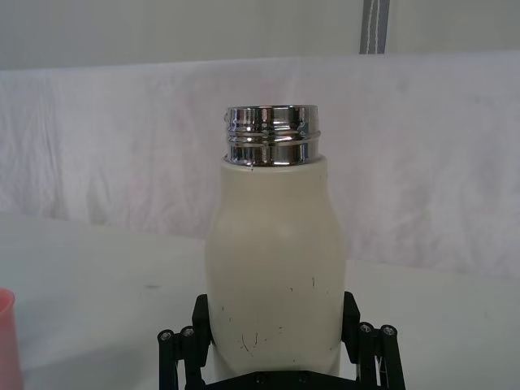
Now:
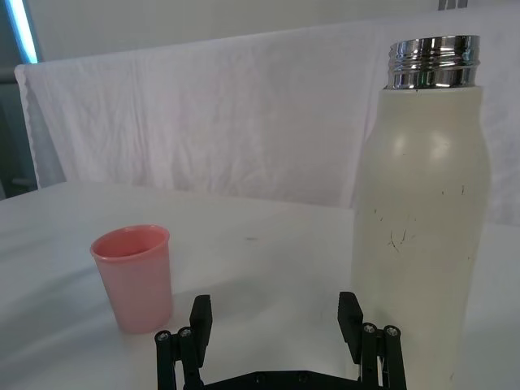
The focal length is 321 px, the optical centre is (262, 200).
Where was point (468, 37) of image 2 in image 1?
[301, 109]
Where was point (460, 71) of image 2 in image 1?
[297, 146]
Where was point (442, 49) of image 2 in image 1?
[275, 122]
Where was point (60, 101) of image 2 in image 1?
out of view
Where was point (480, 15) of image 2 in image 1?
[389, 64]
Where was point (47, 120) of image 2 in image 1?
out of view
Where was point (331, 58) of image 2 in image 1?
[252, 93]
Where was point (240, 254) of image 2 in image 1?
[136, 308]
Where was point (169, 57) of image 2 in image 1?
[84, 79]
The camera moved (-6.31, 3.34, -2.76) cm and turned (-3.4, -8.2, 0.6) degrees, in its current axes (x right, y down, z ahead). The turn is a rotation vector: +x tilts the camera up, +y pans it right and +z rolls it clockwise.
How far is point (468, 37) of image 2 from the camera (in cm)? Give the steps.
Match in image 1: (301, 109)
Lens distortion: small
With the camera's turn undone = (301, 109) rotated by (3.4, 8.2, -0.6) degrees = (349, 84)
Disparity in x = 349 − 468 = -119 px
Pixels from centre = 349 − 262 = 87 px
Depth = (focal length × move right − pixels from centre × move ahead) ÷ disparity = (321 × (-6.31) − 87 × (-2.76)) ÷ (-119) = (-2025.51 − (-240.12)) ÷ (-119) = -1785.39 ÷ (-119) = 15.0 cm
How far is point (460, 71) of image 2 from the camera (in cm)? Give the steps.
Match in image 1: (297, 146)
Lens distortion: small
With the camera's turn undone = (297, 146) rotated by (3.4, 8.2, -0.6) degrees = (345, 124)
Disparity in x = 345 − 460 = -115 px
Pixels from centre = 345 − 262 = 83 px
Depth = (focal length × move right − pixels from centre × move ahead) ÷ disparity = (321 × (-6.31) − 83 × (-2.76)) ÷ (-115) = (-2025.51 − (-229.08)) ÷ (-115) = -1796.43 ÷ (-115) = 15.6 cm
